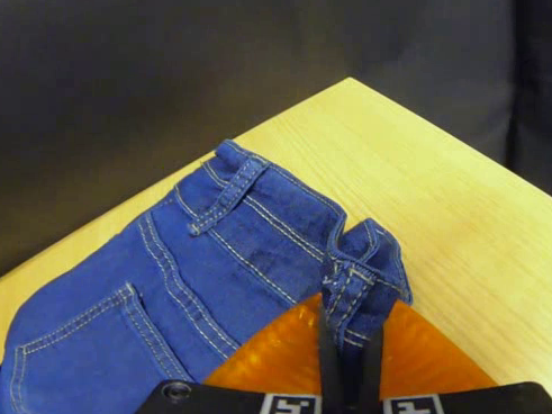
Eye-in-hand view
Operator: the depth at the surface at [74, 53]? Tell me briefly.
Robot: The distance between the lens and the surface at [74, 53] is 0.211 meters.
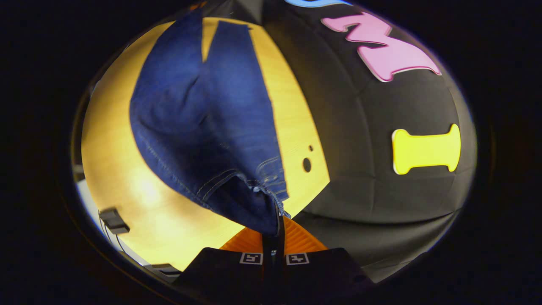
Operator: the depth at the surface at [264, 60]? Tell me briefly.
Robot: The distance between the lens and the surface at [264, 60] is 0.422 meters.
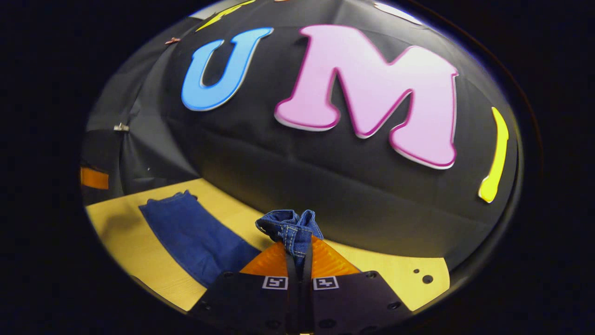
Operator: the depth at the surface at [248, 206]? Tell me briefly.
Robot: The distance between the lens and the surface at [248, 206] is 0.529 meters.
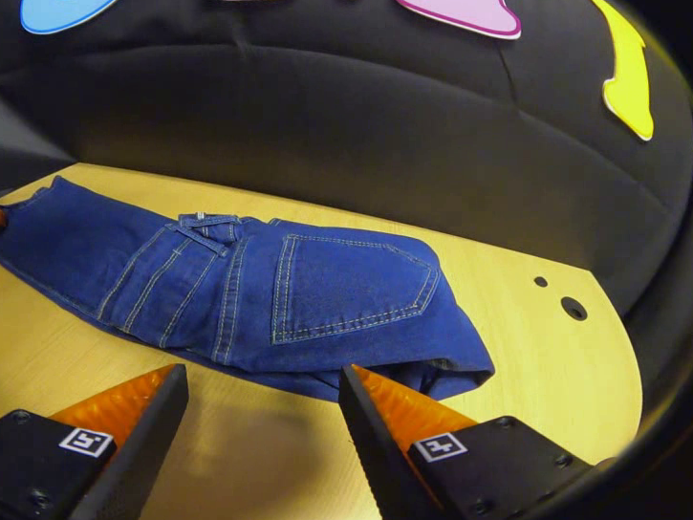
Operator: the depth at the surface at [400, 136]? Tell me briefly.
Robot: The distance between the lens and the surface at [400, 136] is 0.366 meters.
